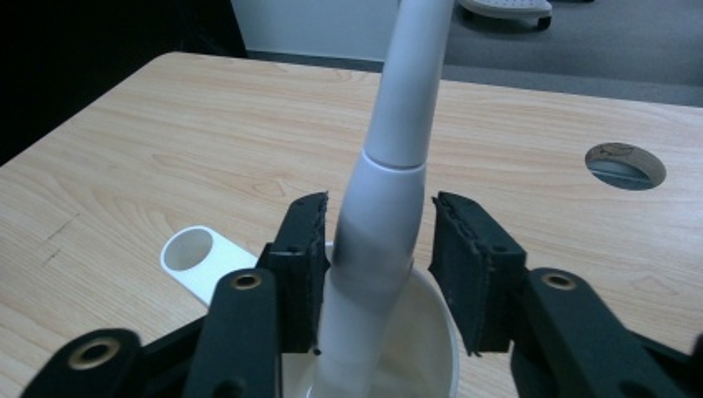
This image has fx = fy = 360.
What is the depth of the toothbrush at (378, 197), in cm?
8.9
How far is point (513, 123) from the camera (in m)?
0.31
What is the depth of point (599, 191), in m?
0.25
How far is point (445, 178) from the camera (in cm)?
27.8
